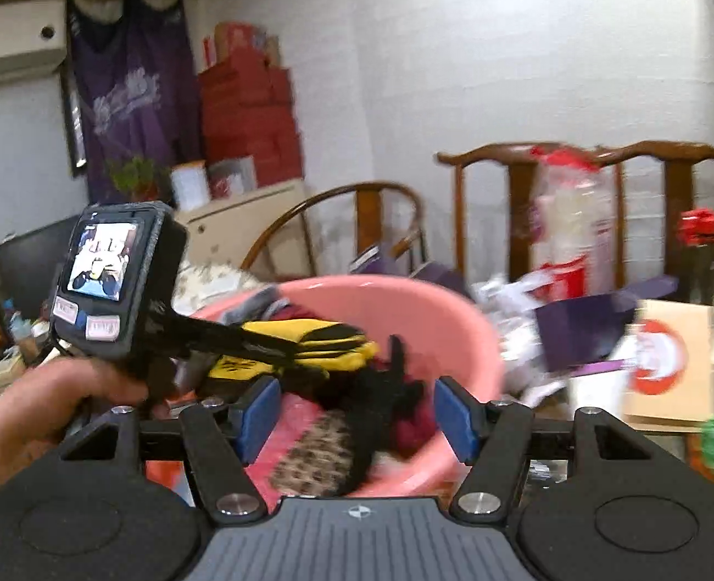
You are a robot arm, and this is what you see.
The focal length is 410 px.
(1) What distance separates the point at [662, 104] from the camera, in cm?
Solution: 92.3 cm
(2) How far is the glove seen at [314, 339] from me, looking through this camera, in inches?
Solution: 11.9 in
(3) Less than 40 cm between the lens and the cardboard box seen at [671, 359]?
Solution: yes
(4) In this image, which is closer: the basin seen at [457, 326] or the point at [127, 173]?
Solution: the basin seen at [457, 326]
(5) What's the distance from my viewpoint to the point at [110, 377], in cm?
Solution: 19.0 cm
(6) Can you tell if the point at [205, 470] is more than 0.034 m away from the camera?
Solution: yes
